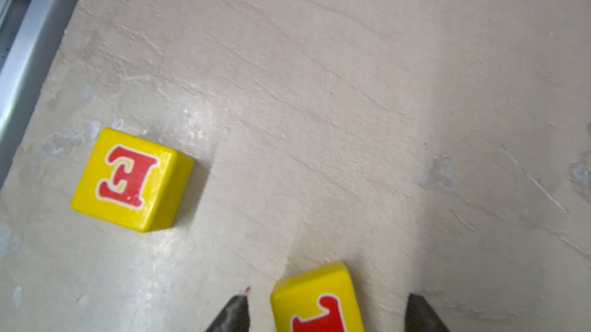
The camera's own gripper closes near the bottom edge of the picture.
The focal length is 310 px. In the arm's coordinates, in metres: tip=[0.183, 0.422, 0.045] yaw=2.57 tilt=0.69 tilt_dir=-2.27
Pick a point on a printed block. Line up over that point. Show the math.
Printed block: pixel (137, 173)
Spot straight below the gripper: (320, 308)
Error right in the image: about -0.065 m
Error up in the image: about 0.044 m
Image right, in the arm's axes = (cos(yaw), sin(yaw)) = (cos(2.57), sin(2.57)) = (-0.841, 0.541)
Image up, in the arm's axes = (-sin(yaw), cos(yaw)) = (-0.541, -0.841)
Move = error right * image right + error up * image up = -0.065 * (-0.841, 0.541) + 0.044 * (-0.541, -0.841) = (0.031, -0.072) m
Target = tip + move = (0.183, 0.422) + (0.031, -0.072) = (0.214, 0.350) m
Length of the move = sqrt(0.031^2 + (-0.072)^2) = 0.078 m
Lined up to begin with (within 0.02 m)? 0.078 >= 0.02, so no
